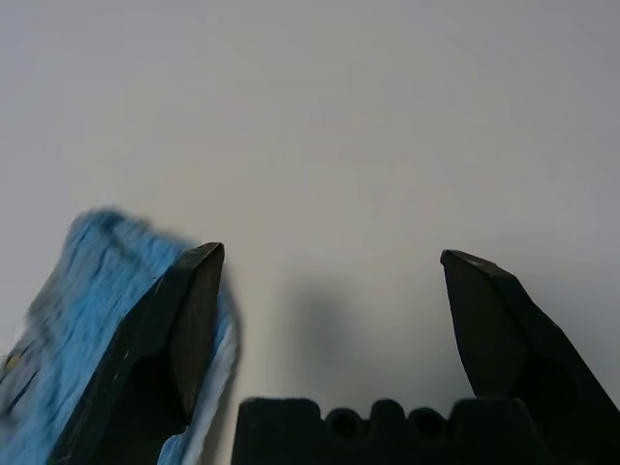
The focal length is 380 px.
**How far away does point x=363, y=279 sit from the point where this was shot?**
16.8 cm

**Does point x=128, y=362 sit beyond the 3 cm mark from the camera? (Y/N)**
Y

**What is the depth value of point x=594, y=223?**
16.2 cm

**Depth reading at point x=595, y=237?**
16.0 cm

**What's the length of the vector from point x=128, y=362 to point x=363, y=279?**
11.6 cm

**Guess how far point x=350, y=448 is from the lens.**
6.0 cm

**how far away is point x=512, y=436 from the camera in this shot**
6.2 cm

